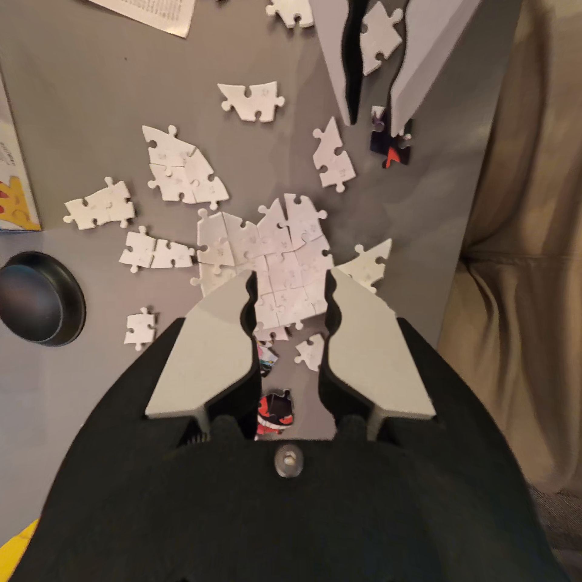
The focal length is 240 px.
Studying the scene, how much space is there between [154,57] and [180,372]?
22.6 centimetres

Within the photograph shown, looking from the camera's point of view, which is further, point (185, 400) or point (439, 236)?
point (439, 236)

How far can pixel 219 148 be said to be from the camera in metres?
0.181

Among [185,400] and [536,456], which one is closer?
[185,400]

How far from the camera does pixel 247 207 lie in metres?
0.186

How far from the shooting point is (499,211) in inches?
7.45

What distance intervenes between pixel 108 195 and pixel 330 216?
7.07 inches

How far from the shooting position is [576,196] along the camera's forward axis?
0.152 m

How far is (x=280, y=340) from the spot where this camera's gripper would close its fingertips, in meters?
0.082

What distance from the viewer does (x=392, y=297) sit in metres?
0.184

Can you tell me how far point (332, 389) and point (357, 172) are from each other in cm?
15.4

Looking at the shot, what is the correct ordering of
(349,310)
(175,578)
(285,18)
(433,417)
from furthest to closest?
(285,18)
(349,310)
(433,417)
(175,578)

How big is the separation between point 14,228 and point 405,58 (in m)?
0.288

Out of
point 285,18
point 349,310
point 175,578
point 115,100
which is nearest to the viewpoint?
point 175,578

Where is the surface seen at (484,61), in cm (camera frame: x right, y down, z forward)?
(11.7, -13.9, 14.8)

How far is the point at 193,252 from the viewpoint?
0.627ft

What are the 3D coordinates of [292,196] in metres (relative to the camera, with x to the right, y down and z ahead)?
(0.001, -0.067, 0.173)

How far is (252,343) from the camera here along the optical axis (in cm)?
8.0

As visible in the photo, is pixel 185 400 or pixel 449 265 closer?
pixel 185 400

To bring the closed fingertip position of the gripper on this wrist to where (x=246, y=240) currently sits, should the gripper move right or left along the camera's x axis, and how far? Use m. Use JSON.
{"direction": "left", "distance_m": 0.033}

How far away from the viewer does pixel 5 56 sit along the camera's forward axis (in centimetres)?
18.9

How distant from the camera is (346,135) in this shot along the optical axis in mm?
167

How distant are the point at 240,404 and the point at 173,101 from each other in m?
0.214

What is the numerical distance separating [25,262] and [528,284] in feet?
1.325

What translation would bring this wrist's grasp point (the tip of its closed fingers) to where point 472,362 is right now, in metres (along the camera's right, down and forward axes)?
(0.145, 0.068, 0.053)

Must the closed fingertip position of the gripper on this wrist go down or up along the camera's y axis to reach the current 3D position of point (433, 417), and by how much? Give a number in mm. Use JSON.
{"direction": "down", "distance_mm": 42}

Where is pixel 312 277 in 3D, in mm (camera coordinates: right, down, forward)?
(17, -10, 187)
